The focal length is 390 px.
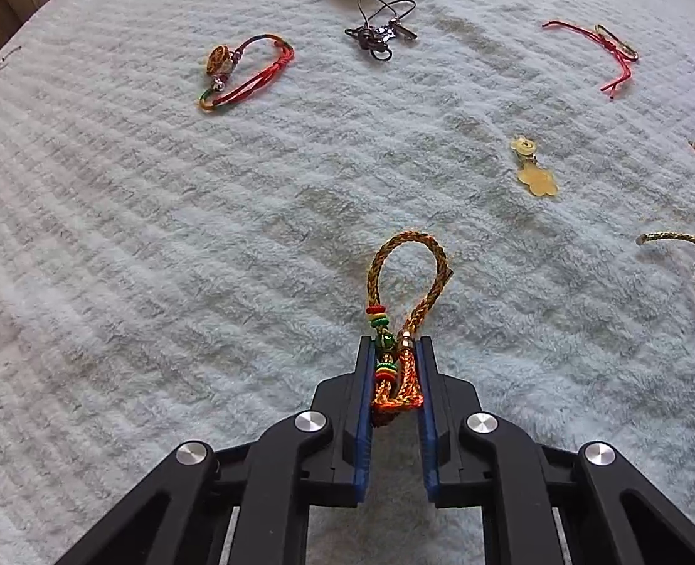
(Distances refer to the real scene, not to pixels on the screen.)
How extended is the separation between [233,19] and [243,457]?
0.316 m

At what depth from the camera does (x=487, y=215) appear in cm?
15.4

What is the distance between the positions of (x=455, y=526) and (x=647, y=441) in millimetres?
82

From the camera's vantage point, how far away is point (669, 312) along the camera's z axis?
0.128 meters

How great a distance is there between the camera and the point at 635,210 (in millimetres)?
154

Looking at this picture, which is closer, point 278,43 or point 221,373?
point 221,373

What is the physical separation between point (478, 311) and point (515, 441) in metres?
0.074

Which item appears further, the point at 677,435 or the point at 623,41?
the point at 623,41

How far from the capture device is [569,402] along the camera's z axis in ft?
0.388

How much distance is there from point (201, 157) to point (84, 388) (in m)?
0.123

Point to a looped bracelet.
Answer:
[408, 265]

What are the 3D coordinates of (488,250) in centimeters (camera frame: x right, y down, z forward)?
(5.6, -1.2, 14.7)

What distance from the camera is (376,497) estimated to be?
11.1 centimetres

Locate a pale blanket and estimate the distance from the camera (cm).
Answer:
(145, 272), 15.0 cm

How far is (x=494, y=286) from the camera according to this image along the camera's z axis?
14.0 cm

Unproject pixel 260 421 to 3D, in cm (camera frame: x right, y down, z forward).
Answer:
(-3.0, 4.7, 12.3)

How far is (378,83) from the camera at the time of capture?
0.200m

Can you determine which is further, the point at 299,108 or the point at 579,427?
the point at 299,108

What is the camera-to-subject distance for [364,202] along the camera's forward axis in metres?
0.159
